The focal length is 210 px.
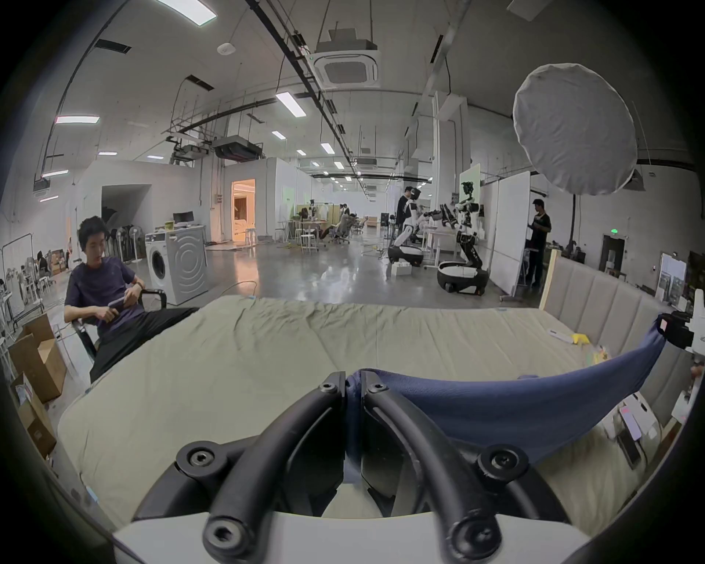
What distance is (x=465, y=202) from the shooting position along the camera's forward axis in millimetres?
2410

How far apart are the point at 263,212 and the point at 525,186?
7.12 m

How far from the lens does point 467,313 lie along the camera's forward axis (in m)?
0.96

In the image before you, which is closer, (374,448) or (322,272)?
(374,448)

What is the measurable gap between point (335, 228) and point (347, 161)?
280.2 cm

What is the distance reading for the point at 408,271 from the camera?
3479 millimetres

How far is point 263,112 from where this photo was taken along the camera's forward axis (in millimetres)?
4831

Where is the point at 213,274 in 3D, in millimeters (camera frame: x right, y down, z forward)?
(-2524, -143, 3248)

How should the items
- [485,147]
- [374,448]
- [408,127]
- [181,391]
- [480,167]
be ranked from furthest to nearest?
[408,127] > [485,147] > [480,167] > [181,391] > [374,448]

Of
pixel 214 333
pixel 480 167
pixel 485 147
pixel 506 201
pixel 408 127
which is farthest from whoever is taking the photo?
pixel 408 127

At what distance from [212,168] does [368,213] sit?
5.79m

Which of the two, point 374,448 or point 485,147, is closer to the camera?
point 374,448

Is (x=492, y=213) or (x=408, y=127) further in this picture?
(x=408, y=127)

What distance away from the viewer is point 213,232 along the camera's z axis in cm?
605.8

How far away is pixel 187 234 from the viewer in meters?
1.87

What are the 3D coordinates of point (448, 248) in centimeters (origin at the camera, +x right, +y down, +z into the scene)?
(237.9, -85.1, 479.5)

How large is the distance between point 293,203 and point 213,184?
3076 millimetres

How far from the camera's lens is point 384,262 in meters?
4.28

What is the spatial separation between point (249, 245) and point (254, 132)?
13.118ft

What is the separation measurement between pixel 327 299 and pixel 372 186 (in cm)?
579.1

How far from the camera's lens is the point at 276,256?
4629mm

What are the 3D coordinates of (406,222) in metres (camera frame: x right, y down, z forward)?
(1.064, -1.195, 3.968)

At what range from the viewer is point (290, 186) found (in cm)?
695.7
